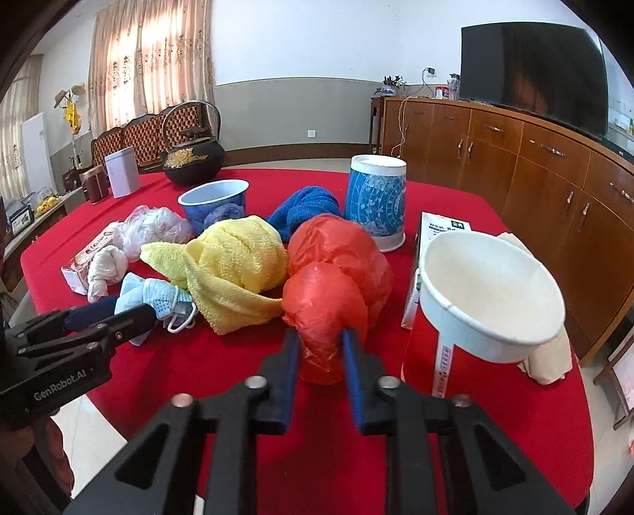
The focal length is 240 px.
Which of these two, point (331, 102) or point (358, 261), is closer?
point (358, 261)

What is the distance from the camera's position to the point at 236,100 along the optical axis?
1.947 m

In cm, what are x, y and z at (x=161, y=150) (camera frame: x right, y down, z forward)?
(-163.6, -127.7, 188.7)

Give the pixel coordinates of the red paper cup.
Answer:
(475, 317)

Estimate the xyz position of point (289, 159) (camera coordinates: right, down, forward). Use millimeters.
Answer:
(-339, -1258, 2471)

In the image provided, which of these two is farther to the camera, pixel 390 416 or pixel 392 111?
pixel 392 111

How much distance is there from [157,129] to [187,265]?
2.712 m

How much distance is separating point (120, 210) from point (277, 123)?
7.659 ft

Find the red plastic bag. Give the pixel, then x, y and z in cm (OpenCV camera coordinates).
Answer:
(337, 273), at (0.9, 0.0, 12.7)

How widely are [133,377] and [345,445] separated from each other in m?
0.142

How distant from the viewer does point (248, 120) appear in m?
2.119

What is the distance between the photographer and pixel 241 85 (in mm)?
1854

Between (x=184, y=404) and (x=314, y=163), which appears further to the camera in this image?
(x=314, y=163)

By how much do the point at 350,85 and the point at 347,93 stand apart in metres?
0.100

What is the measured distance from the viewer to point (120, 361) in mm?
126

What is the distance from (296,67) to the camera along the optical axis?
1.831m

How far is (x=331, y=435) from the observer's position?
0.104 meters

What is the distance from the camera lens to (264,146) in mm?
2335

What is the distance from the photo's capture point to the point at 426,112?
1297 millimetres
